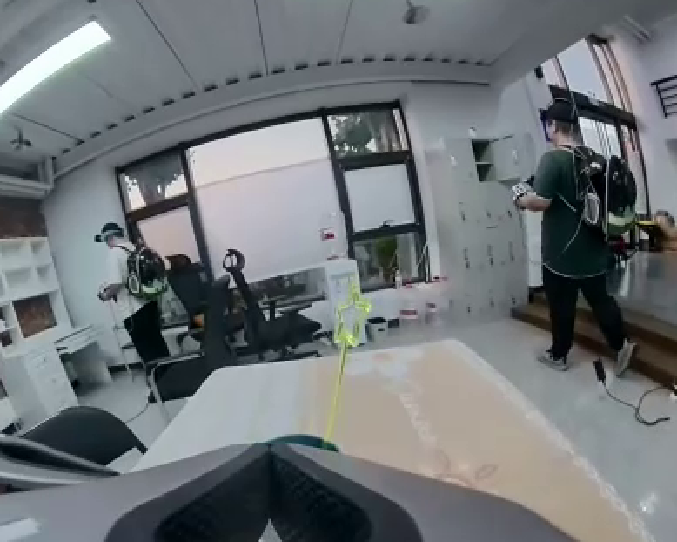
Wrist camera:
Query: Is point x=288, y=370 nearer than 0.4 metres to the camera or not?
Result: No.
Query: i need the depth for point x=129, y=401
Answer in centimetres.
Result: Somewhere near 172.9 centimetres.
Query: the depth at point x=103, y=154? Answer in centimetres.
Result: I'd say 219.9 centimetres.
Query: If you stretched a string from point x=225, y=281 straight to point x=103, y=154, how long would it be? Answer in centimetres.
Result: Straight line: 262.7 centimetres.
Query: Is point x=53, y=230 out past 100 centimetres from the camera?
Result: Yes.
